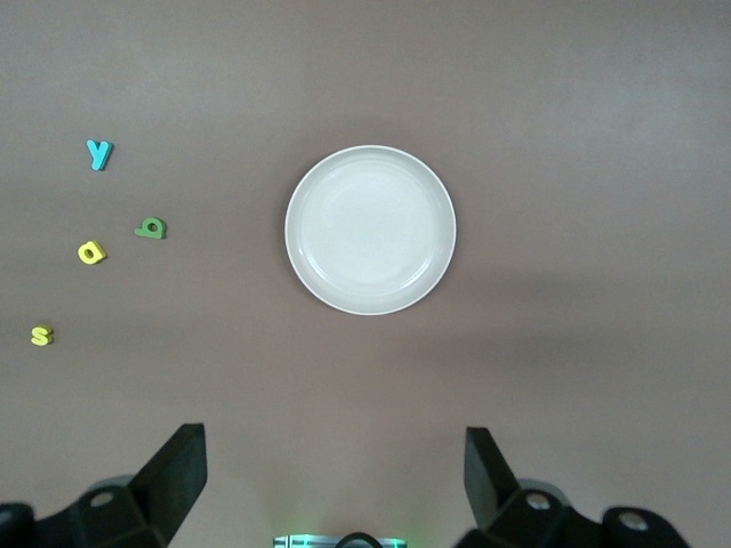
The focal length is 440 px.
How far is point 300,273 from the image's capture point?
0.53 metres

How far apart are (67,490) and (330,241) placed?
51.7cm

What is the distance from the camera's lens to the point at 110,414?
58.9 cm

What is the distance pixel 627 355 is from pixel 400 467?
1.122 ft

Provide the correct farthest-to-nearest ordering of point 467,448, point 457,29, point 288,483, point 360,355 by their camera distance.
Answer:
point 288,483 > point 360,355 > point 457,29 > point 467,448

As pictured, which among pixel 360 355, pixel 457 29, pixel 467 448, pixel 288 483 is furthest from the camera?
pixel 288 483

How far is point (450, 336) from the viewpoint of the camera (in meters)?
0.57

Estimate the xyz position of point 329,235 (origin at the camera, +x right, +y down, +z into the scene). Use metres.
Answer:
(-0.046, -0.048, 0.529)

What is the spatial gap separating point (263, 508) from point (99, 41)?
0.63 meters

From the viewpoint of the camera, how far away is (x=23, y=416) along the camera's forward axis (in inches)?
23.06

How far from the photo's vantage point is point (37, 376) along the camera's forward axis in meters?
0.57

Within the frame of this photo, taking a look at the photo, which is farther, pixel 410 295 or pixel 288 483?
pixel 288 483

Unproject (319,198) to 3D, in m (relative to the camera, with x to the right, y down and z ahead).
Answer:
(-0.057, -0.091, 0.515)

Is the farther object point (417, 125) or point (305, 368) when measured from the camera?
point (305, 368)

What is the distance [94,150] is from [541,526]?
1.868ft

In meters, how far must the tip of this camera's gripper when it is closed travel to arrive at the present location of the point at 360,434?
0.47

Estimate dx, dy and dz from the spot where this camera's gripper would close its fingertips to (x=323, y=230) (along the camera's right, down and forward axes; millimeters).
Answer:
(-42, -114, 363)

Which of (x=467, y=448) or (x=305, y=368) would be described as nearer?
(x=467, y=448)

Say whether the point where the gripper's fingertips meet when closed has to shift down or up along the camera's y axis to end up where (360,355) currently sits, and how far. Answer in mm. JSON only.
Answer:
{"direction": "down", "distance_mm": 44}

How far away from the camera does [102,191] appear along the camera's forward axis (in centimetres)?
51.7

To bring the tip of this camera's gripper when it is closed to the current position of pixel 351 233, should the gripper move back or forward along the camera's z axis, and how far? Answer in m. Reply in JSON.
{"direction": "forward", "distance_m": 0.366}

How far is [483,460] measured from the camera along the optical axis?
0.406 ft

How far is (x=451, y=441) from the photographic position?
60.7 cm

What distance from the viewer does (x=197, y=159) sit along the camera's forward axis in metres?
0.51

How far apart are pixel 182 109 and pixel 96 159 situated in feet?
0.38

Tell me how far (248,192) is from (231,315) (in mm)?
157

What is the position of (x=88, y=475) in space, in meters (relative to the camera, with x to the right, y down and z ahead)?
(-0.391, 0.279, 0.611)
